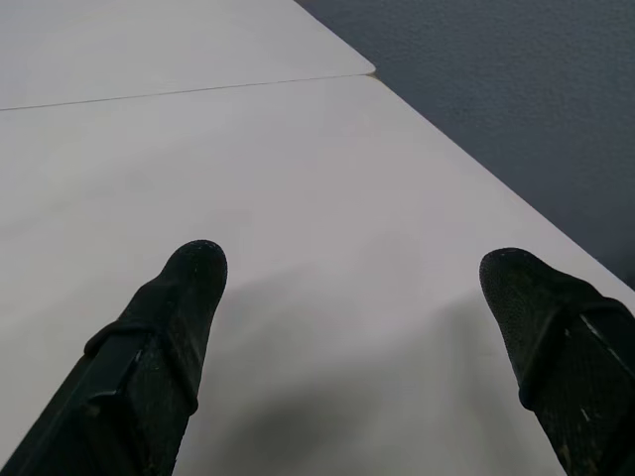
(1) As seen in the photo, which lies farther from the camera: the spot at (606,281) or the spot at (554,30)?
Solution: That's the spot at (554,30).
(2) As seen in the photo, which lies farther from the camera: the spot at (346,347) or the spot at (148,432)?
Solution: That's the spot at (346,347).
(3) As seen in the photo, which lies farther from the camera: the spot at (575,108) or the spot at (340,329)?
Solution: That's the spot at (575,108).
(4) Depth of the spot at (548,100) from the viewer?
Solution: Maybe 0.410 m.
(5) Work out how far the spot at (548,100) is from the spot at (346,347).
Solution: 0.413 m
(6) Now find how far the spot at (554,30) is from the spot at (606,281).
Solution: I get 0.317 m.
